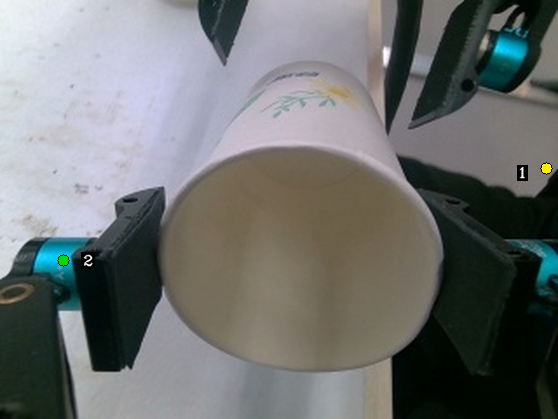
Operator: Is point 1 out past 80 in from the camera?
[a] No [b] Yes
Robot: a
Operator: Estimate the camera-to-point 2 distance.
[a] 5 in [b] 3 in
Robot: b
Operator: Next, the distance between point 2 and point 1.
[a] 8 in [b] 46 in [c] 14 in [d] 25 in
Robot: b
